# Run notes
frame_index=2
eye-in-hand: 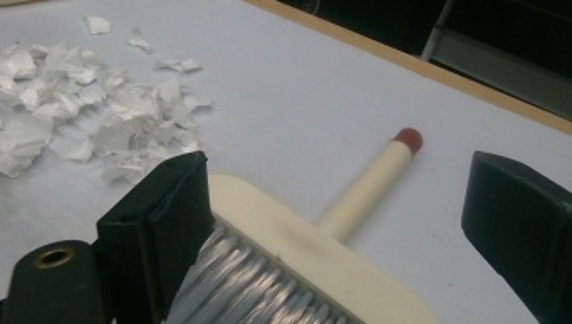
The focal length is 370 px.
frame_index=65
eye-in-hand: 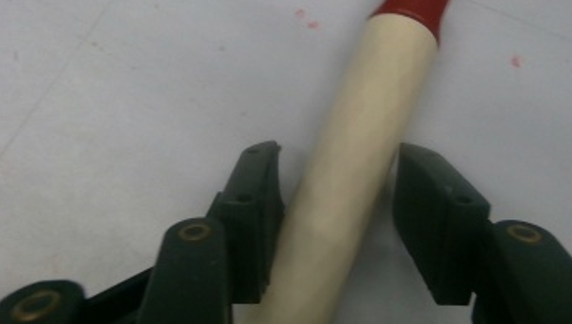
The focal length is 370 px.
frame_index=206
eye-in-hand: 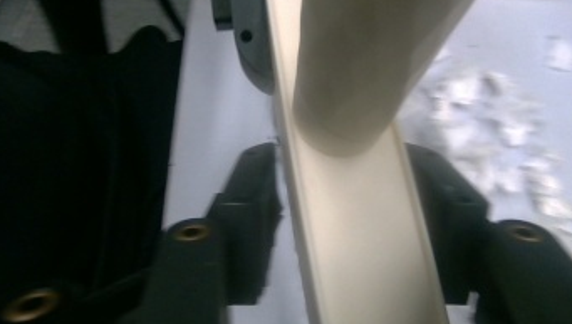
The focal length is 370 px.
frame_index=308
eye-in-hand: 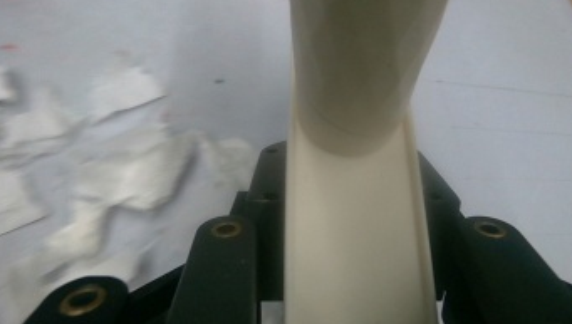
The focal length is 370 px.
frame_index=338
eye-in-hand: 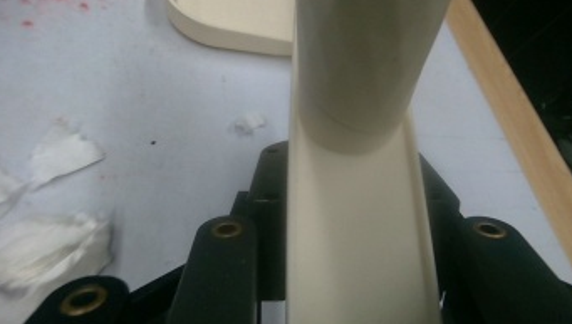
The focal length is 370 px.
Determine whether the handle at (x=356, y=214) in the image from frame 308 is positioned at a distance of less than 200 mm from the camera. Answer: Yes
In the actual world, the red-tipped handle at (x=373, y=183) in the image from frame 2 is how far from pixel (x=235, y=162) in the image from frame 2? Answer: Approximately 99 mm
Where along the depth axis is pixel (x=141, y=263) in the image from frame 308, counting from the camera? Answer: Approximately 126 mm
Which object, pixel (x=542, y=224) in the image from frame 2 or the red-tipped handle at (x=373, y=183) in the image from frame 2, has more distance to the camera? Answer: The red-tipped handle at (x=373, y=183) in the image from frame 2
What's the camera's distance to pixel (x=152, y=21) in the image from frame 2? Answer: Approximately 409 mm
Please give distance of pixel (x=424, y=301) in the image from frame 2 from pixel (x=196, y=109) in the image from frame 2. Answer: Approximately 217 mm
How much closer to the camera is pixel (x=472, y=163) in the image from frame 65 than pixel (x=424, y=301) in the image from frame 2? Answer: 87 mm
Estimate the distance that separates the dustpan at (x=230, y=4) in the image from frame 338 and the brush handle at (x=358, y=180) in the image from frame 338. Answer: Approximately 221 mm
